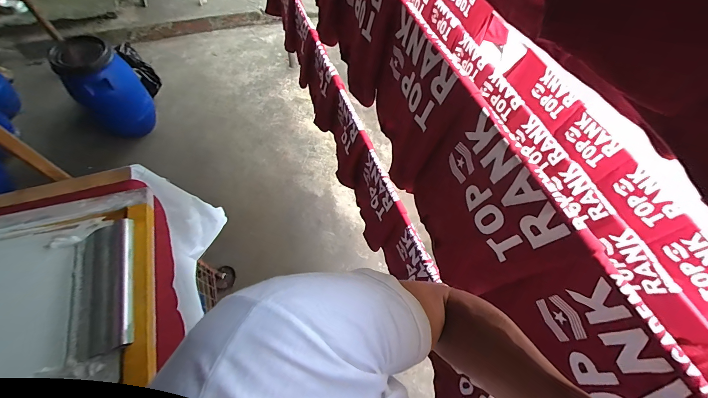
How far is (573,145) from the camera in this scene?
1.54 m

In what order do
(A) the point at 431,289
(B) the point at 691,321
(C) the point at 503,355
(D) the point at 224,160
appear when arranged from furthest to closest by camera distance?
(D) the point at 224,160 > (B) the point at 691,321 > (A) the point at 431,289 > (C) the point at 503,355

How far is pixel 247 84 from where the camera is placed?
2.27 metres

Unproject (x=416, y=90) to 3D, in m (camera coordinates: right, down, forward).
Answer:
(0.138, -0.240, 0.661)

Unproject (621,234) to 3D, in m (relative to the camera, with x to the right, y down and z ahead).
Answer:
(1.022, 0.138, 1.143)

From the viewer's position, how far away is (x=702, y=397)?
0.33 m

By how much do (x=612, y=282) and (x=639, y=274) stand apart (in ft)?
3.53

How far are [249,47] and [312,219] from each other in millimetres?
1682

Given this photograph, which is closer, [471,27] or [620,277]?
[620,277]

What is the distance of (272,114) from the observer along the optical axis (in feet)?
6.87

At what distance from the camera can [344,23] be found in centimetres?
93.7

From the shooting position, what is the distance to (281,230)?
1.76 m

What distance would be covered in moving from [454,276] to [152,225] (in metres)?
0.70

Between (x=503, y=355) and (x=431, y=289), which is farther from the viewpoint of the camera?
(x=431, y=289)

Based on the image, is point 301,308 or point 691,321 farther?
point 691,321

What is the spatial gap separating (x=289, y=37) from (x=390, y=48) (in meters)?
1.35

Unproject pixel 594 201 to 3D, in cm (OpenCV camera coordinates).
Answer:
(97.1, 0.9, 120.7)

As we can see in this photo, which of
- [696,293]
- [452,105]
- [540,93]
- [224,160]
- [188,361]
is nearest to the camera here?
[188,361]

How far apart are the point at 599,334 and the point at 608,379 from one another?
0.06 meters

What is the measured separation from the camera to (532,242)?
47.0cm

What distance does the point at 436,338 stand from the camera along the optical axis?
32.7cm

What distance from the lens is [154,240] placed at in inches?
26.20

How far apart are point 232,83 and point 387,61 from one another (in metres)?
1.84
